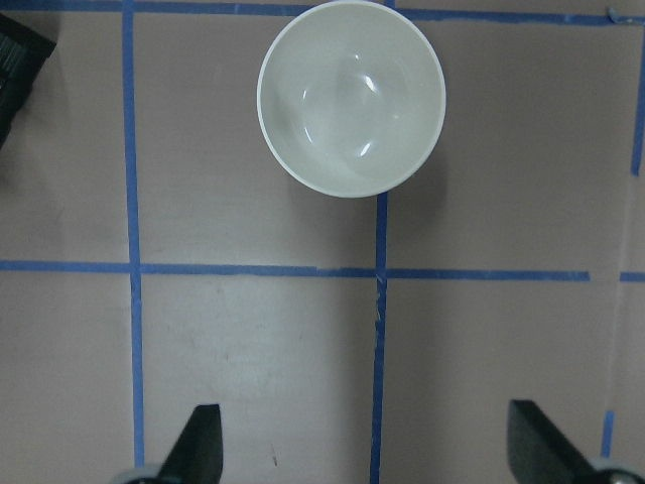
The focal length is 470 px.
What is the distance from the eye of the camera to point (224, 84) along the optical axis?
435 millimetres

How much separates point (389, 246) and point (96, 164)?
290 millimetres

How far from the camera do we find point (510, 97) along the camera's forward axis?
0.44 m

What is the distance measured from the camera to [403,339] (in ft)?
1.53

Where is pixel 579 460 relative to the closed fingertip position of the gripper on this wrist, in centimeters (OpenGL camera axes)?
(4.8, 0.6, 5.0)

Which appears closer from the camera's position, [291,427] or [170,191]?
[170,191]

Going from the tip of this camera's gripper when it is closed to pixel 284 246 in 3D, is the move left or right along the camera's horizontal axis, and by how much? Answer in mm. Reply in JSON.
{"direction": "left", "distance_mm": 52}

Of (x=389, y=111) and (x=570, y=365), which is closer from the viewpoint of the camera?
(x=389, y=111)

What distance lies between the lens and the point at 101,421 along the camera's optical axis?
0.47 meters

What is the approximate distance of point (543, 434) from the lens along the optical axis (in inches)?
4.79

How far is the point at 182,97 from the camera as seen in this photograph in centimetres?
43.5

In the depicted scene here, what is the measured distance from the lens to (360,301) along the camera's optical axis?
46.2 centimetres

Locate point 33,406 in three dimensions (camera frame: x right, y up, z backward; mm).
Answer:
(-294, -164, -470)

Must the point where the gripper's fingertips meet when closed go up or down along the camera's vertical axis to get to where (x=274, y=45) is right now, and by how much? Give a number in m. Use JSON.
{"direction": "up", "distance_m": 0.214}

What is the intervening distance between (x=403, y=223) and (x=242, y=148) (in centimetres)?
17.0

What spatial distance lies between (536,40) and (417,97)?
0.13m

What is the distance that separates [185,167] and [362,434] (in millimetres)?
319

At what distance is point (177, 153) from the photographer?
0.44 meters

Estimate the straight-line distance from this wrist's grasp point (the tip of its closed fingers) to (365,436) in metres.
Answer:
0.35

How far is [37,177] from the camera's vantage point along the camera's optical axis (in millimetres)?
441

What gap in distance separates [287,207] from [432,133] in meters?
0.15

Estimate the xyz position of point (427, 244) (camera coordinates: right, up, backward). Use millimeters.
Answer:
(100, -1, -456)

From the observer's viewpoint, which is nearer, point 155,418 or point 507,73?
point 507,73

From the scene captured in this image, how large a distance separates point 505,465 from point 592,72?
400 mm

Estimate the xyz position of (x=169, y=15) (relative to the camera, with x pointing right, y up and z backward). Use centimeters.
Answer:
(-14.1, 20.8, -42.5)
